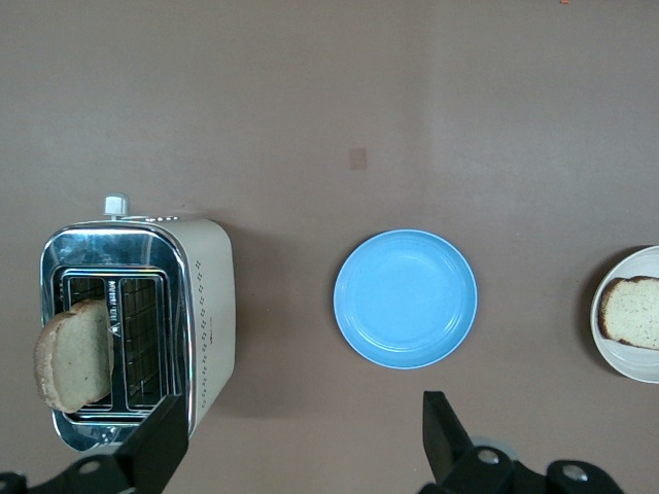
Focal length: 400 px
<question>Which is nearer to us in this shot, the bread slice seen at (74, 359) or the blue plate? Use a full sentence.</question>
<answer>Looking at the bread slice seen at (74, 359) and the blue plate, the camera sits closer to the bread slice.</answer>
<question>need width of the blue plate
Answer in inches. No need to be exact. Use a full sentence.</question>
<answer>From the image, the width of the blue plate is estimated at 8 inches.</answer>
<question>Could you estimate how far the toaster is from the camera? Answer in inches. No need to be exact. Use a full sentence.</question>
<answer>In this image, the depth of the toaster is roughly 15 inches.</answer>
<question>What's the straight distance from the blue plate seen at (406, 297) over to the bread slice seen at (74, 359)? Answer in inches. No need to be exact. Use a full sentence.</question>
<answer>The segment joining the blue plate seen at (406, 297) and the bread slice seen at (74, 359) has a length of 16 inches.</answer>
